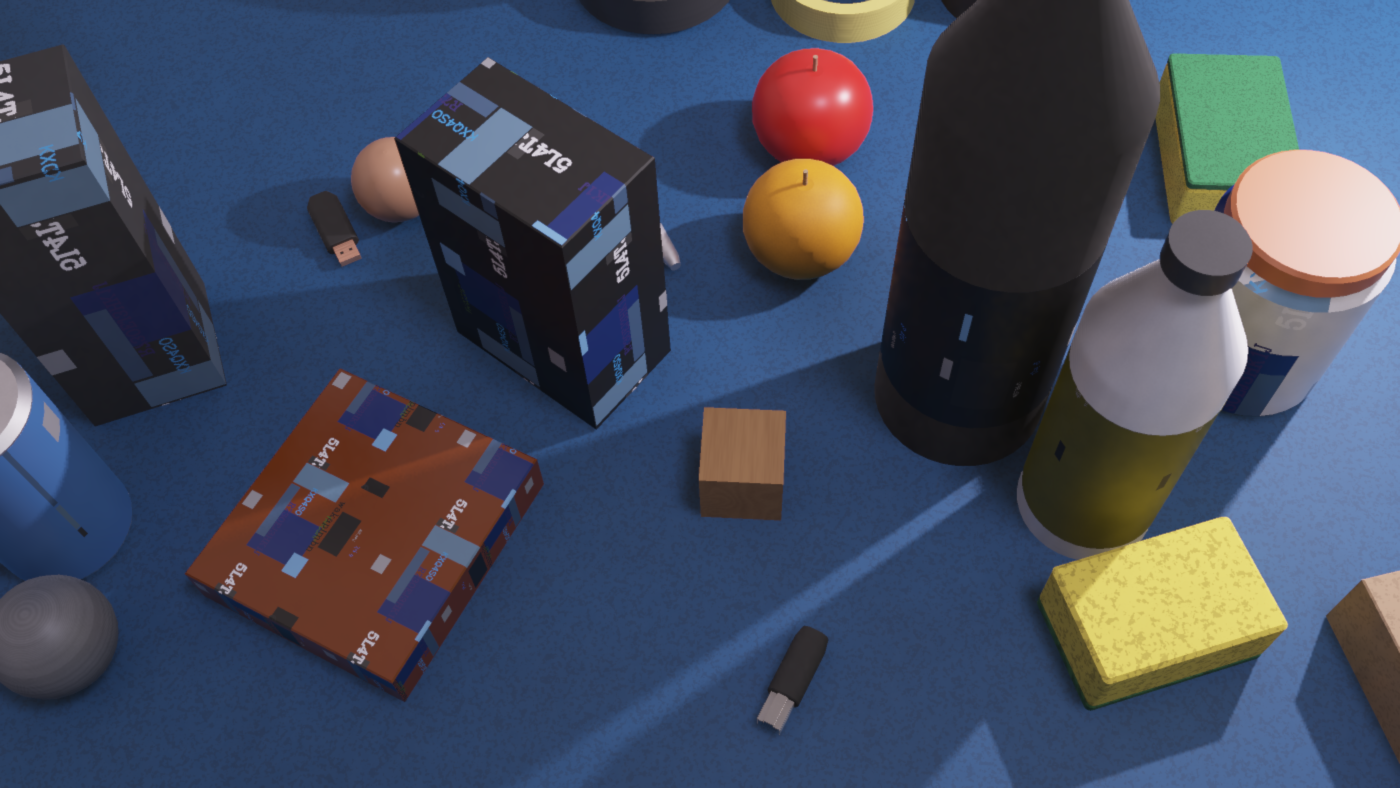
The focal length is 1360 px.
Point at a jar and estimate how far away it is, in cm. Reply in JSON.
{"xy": [1305, 269], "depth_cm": 60.5}
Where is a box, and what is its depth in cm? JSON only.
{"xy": [369, 532], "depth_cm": 65.3}
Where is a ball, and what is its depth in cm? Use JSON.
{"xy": [383, 182], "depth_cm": 74.6}
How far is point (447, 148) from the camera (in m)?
0.603
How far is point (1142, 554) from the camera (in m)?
0.624
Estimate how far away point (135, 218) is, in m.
0.636
